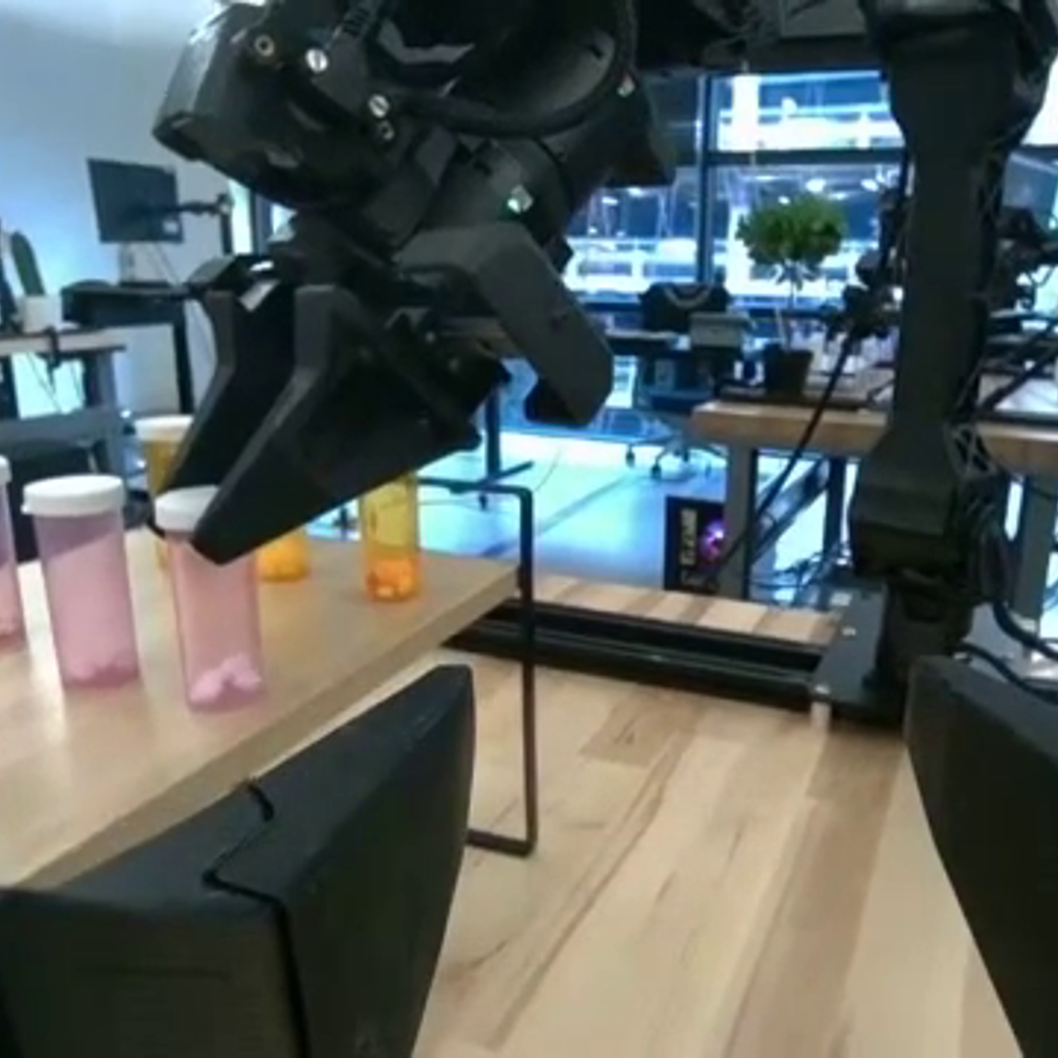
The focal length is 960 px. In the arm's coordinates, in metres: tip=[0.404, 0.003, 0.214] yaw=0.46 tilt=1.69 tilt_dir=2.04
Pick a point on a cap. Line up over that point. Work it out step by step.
Cap: at (83, 495)
Where the gripper would land: below the image
Gap right in the image ≈ -0.160 m
Gap up in the image ≈ 0.166 m
Image right, in the arm's axes = (cos(yaw), sin(yaw)) = (cos(0.46), sin(0.46)) = (0.896, 0.444)
Image up, in the arm's axes = (-sin(yaw), cos(yaw)) = (-0.444, 0.896)
Move = gap right × image right + gap up × image up = -0.160 × (0.896, 0.444) + 0.166 × (-0.444, 0.896) = (-0.217, 0.078) m
Target = tip + move = (0.404, 0.003) + (-0.217, 0.078) = (0.187, 0.081) m
Distance to move = √((-0.217)² + 0.078²) = 0.231 m
Lined up already (within 0.02 m)? 0.231 ≥ 0.02, so no
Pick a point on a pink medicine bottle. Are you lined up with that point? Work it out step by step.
Pink medicine bottle: at (216, 589)
Where the gripper would land: below the image
Gap right in the image ≈ -0.121 m
Gap up in the image ≈ 0.163 m
Image right, in the arm's axes = (cos(yaw), sin(yaw)) = (cos(0.46), sin(0.46)) = (0.896, 0.444)
Image up, in the arm's axes = (-sin(yaw), cos(yaw)) = (-0.444, 0.896)
Move = gap right × image right + gap up × image up = -0.121 × (0.896, 0.444) + 0.163 × (-0.444, 0.896) = (-0.181, 0.092) m
Target = tip + move = (0.404, 0.003) + (-0.181, 0.092) = (0.223, 0.095) m
Distance to move = √((-0.181)² + 0.092²) = 0.203 m
Lined up (within 0.02 m)? 0.203 ≥ 0.02, so no
